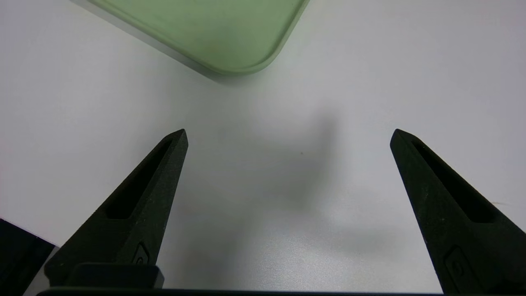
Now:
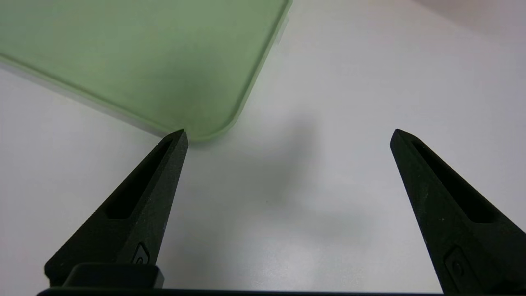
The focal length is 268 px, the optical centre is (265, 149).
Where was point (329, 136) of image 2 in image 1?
[374, 88]
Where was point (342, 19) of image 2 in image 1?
out of view
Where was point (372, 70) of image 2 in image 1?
[429, 21]
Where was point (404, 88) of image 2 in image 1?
[463, 45]
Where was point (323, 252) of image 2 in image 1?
[356, 212]
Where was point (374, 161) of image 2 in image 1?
[422, 121]
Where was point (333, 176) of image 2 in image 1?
[374, 132]
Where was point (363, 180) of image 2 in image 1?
hidden
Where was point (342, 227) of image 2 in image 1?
[380, 188]
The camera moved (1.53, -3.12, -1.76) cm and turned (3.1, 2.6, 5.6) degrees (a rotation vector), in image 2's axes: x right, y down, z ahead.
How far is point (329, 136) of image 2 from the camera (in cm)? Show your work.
Match in image 1: (374, 88)
Lens distortion: small
Without the rotation = (374, 88) rotated by (-3.1, -2.6, -5.6) degrees = (353, 95)
Parallax in y = 95 - 136 = -41 px
Pixels from centre = 95 - 149 = -54 px
Depth = (focal length * move down - pixels from centre * move ahead) / parallax = (268 * (-3.12) - (-54) * (-1.76)) / (-41) = (-836.16 - 95.04) / (-41) = -931.2 / (-41) = 22.7 cm
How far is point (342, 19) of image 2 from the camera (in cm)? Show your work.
Match in image 1: out of view, so can't triangulate
Estimated depth: about 24.9 cm
